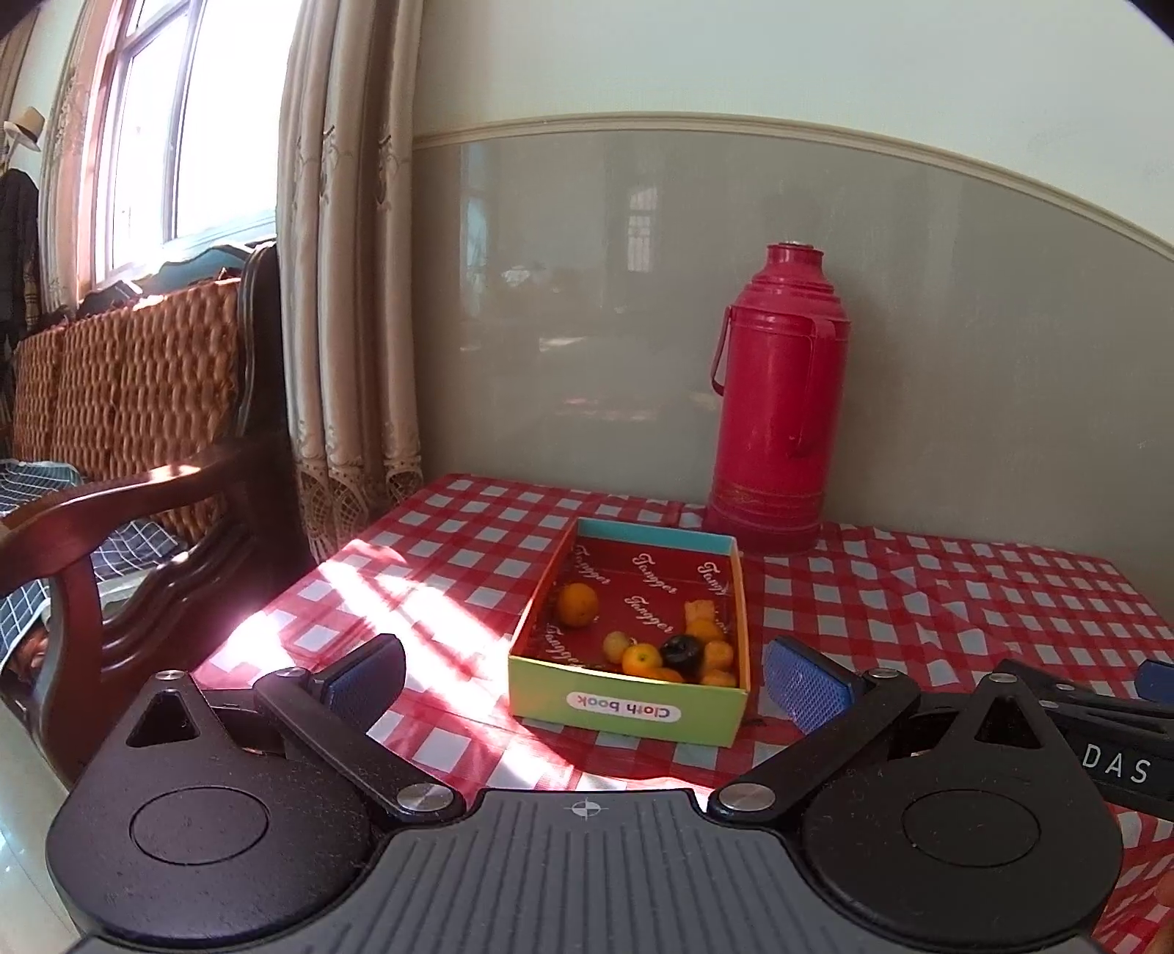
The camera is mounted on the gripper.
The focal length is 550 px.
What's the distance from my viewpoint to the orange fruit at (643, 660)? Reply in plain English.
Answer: Measured from the camera, the orange fruit at (643, 660) is 39.0 centimetres away.
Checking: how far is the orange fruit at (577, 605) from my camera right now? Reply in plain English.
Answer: The orange fruit at (577, 605) sits 46.3 centimetres from the camera.
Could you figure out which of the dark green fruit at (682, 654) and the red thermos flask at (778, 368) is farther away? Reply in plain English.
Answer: Between the dark green fruit at (682, 654) and the red thermos flask at (778, 368), the greater distance from the camera belongs to the red thermos flask.
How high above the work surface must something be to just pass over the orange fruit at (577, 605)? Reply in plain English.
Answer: Measured up from the work surface, the highest point of the orange fruit at (577, 605) is at 3.8 centimetres.
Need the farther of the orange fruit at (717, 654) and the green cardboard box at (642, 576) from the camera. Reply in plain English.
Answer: As for the orange fruit at (717, 654) and the green cardboard box at (642, 576), the farther away is the green cardboard box.
